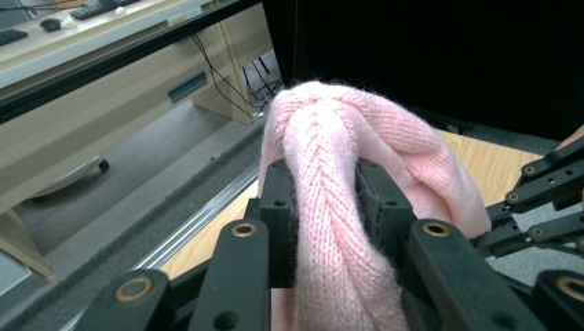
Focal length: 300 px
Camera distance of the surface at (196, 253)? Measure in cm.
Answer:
42.8
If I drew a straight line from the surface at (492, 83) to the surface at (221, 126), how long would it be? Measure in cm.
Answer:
135.0
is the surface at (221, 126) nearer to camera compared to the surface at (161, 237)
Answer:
No
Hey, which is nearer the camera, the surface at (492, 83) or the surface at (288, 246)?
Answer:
surface at (288, 246)
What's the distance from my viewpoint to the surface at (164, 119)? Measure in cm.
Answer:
192.9
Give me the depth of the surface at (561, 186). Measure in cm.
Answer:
19.2
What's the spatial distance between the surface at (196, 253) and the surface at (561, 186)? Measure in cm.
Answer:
40.6
